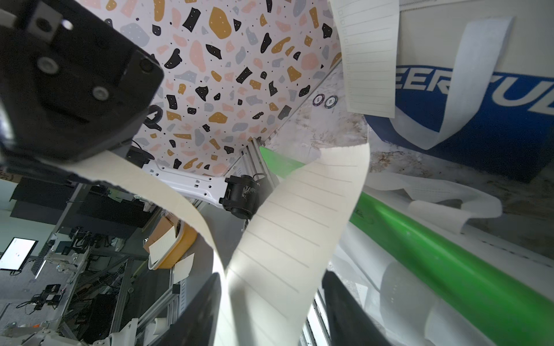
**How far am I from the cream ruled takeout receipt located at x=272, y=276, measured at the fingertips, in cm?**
0.7

